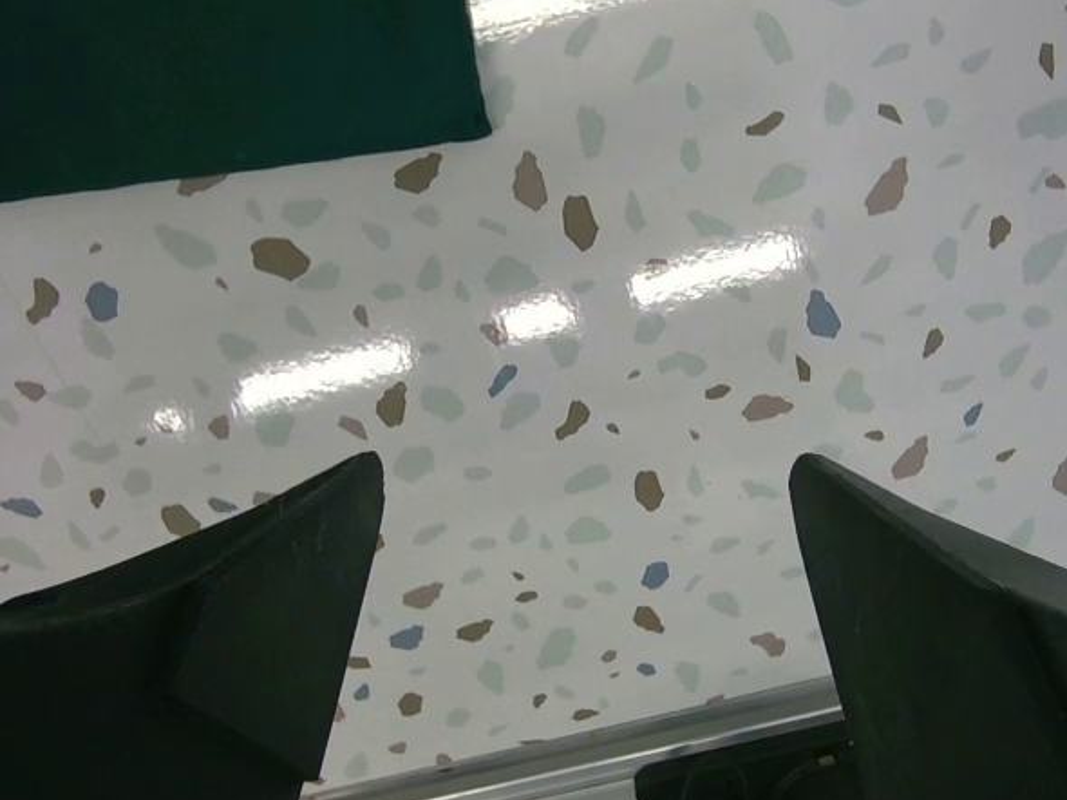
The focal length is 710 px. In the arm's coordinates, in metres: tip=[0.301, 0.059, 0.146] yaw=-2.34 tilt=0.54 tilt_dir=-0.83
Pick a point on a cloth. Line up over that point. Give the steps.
Cloth: at (163, 58)
Spot straight below the gripper: (578, 314)
Gap right in the image ~ -0.138 m
Gap up in the image ~ 0.092 m
Image right, in the arm's axes = (cos(yaw), sin(yaw)) = (cos(-2.34), sin(-2.34)) = (-0.696, -0.718)
Image up, in the arm's axes = (-sin(yaw), cos(yaw)) = (0.718, -0.696)
Move = gap right * image right + gap up * image up = -0.138 * (-0.696, -0.718) + 0.092 * (0.718, -0.696) = (0.162, 0.035) m
Target = tip + move = (0.301, 0.059) + (0.162, 0.035) = (0.463, 0.094) m
Length of the move = sqrt(0.162**2 + 0.035**2) = 0.166 m
Already lined up (within 0.02 m)? 0.166 >= 0.02, so no
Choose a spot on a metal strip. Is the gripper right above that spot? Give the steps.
Metal strip: at (597, 759)
Spot straight below the gripper: (578, 314)
Gap right in the image ~ 0.010 m
Gap up in the image ~ -0.241 m
Image right, in the arm's axes = (cos(yaw), sin(yaw)) = (cos(-2.34), sin(-2.34)) = (-0.696, -0.718)
Image up, in the arm's axes = (-sin(yaw), cos(yaw)) = (0.718, -0.696)
Move = gap right * image right + gap up * image up = 0.010 * (-0.696, -0.718) + (-0.241) * (0.718, -0.696) = (-0.180, 0.161) m
Target = tip + move = (0.301, 0.059) + (-0.180, 0.161) = (0.121, 0.220) m
Length of the move = sqrt((-0.180)**2 + 0.161**2) = 0.241 m
Lined up (within 0.02 m)? 0.241 >= 0.02, so no
